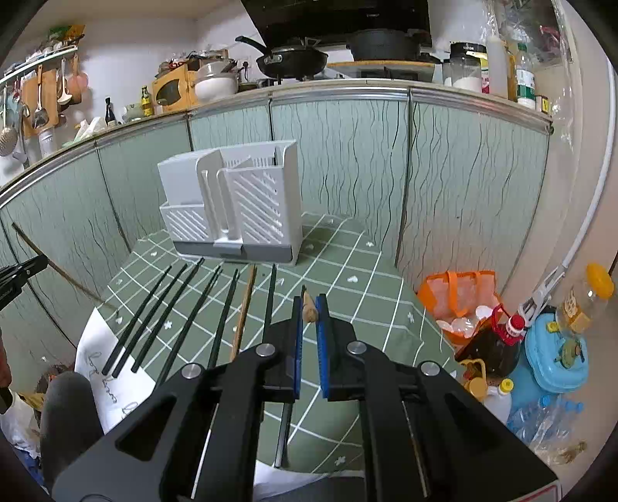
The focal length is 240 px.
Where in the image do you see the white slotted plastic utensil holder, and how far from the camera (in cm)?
[247,201], 32.2 cm

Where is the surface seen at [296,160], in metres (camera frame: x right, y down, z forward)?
(-0.016, -0.131, 0.342)

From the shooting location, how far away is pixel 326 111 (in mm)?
622

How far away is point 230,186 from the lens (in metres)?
0.314

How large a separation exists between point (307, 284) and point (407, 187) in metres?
0.463

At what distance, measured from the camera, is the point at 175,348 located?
24.2 centimetres

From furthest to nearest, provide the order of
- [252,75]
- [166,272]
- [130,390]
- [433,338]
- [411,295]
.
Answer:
[252,75]
[166,272]
[411,295]
[433,338]
[130,390]

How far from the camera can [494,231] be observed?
547 millimetres

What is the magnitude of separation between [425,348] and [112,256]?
3.238 ft

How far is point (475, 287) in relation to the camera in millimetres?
543

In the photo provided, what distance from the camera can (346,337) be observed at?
0.298 feet

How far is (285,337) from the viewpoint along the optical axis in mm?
90

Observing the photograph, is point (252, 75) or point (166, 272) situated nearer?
point (166, 272)

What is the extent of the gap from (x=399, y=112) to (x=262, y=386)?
671mm

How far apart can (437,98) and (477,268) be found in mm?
533

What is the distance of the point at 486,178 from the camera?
0.492m

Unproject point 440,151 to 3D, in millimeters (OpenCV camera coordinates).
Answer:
(358, -255, 524)

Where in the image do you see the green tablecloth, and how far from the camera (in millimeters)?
(367, 285), 330 millimeters

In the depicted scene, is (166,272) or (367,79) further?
(367,79)
